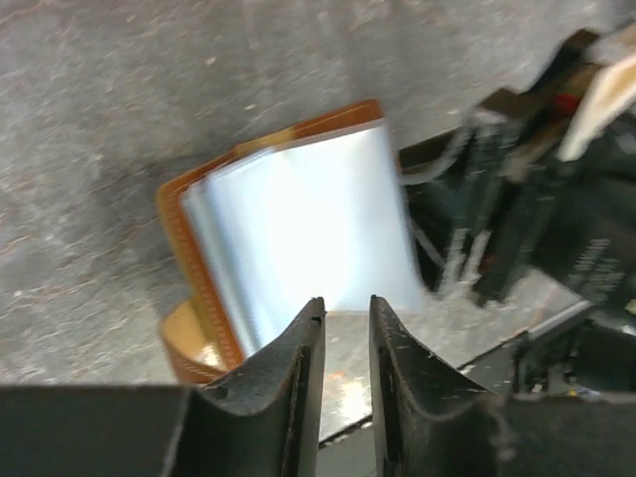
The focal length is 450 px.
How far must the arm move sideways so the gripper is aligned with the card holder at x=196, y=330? Estimate: 7.2 centimeters left.
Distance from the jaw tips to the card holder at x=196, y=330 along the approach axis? 2.9 centimeters along the approach axis.
